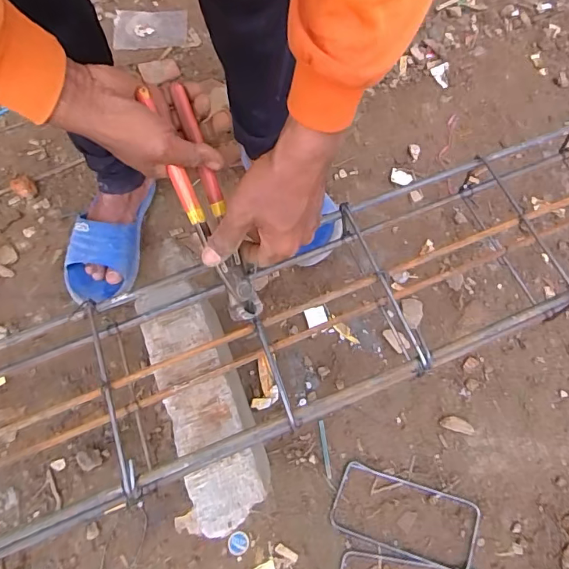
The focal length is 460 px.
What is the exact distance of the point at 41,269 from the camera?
0.794m

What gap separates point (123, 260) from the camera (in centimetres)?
74.7

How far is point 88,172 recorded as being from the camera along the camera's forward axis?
2.832 ft

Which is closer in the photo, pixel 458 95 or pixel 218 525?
pixel 218 525

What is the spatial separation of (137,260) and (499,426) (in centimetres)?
63.3

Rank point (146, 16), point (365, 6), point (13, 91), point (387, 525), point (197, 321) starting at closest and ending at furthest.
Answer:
point (365, 6) → point (13, 91) → point (197, 321) → point (387, 525) → point (146, 16)

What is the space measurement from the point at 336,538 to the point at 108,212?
0.591 metres

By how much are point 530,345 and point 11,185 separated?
93.6 cm

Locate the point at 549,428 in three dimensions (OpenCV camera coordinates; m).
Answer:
(0.396, 0.215, 0.675)

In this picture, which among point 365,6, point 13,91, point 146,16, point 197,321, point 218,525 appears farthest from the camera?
point 146,16

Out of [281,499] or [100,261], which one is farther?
[100,261]

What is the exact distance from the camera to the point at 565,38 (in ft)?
2.998

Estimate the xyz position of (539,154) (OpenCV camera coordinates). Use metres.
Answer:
(0.473, -0.241, 0.815)

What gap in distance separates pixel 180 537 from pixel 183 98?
0.570 metres

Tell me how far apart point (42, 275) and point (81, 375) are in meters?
0.191

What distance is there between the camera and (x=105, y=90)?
35.5 centimetres

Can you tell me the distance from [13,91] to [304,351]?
20.88 inches

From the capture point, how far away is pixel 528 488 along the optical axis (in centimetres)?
65.6

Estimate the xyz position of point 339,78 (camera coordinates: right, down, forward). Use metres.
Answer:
(0.037, -0.137, 0.298)

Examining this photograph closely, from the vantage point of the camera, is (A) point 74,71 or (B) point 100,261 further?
(B) point 100,261

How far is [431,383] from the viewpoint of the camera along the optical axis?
2.329 ft

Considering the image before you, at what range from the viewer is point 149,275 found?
2.631 feet

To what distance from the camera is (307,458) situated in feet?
2.243
